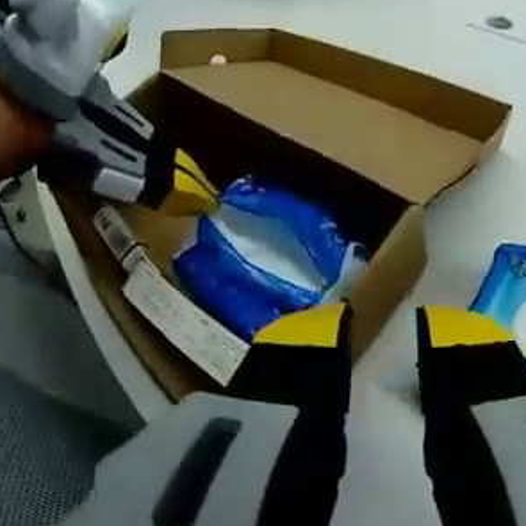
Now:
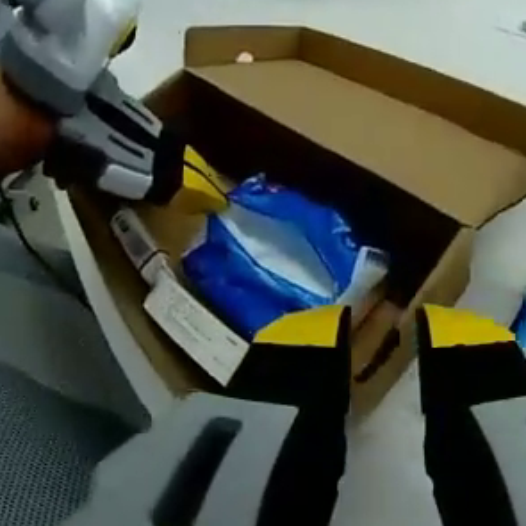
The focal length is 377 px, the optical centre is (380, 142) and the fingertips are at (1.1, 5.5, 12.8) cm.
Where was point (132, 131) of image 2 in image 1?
[124, 134]
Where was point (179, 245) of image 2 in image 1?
[168, 245]
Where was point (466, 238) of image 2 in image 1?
[414, 215]
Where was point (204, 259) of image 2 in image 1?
[195, 259]
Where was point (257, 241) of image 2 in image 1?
[247, 240]
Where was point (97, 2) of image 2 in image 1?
[89, 9]
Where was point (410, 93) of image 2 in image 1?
[377, 89]
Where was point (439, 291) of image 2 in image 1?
[391, 265]
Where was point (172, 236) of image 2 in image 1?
[158, 235]
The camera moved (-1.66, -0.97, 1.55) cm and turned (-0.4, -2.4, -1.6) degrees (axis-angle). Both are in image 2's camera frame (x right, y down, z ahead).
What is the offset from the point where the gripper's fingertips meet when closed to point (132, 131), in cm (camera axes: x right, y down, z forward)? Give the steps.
Match in image 1: (124, 134)
Lens distortion: too large to triangulate
Depth ~ 20.8 cm
Right of the camera ~ -16.2 cm
Down from the camera ~ -0.7 cm
Offset = (right, down, depth) - fingertips = (-16.2, -0.7, 20.8) - (1.1, 5.5, 12.8) = (-17.3, -6.2, 8.0) cm
Between the fingers? no
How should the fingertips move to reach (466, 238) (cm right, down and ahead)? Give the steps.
Match in image 1: (414, 215)
Lens distortion: too large to triangulate
Depth ~ 17.5 cm
Right of the camera ~ 4.1 cm
Down from the camera ~ 4.7 cm
Offset = (right, down, depth) - fingertips = (4.1, 4.7, 17.5) - (1.1, 5.5, 12.8) = (3.0, -0.8, 4.7) cm
Between the fingers? no
